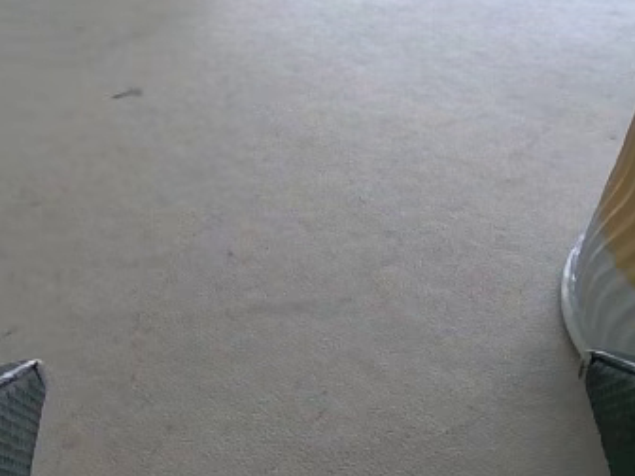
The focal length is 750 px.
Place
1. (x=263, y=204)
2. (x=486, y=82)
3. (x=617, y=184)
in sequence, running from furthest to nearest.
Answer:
(x=486, y=82) > (x=263, y=204) > (x=617, y=184)

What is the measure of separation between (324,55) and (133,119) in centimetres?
6.2

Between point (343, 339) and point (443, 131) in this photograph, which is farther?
point (443, 131)

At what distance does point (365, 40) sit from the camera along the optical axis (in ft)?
0.788

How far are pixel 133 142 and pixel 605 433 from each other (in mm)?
144

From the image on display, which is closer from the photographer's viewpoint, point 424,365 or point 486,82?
point 424,365

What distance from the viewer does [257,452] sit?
12.7 cm

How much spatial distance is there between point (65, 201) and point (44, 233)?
0.012 meters

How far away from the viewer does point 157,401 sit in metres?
0.136

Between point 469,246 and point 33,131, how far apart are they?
0.411ft

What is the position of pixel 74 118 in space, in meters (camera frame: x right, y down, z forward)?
(-0.070, -0.034, 0.214)

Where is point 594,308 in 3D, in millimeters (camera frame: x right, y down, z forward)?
(49, 13, 140)

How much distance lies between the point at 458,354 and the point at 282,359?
3.3 centimetres

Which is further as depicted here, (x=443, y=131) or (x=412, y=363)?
(x=443, y=131)

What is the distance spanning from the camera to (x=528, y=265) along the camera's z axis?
0.524 feet

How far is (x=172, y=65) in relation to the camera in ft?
0.769

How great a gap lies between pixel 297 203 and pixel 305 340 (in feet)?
0.142

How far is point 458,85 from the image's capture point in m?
0.217

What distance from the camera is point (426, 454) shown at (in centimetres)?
12.6

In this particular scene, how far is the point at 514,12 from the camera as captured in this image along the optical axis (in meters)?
0.250

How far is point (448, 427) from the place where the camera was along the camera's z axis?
13.0 centimetres

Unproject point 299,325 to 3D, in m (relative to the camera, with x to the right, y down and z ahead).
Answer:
(-0.004, 0.018, 0.149)

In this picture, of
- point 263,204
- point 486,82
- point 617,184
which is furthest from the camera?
point 486,82
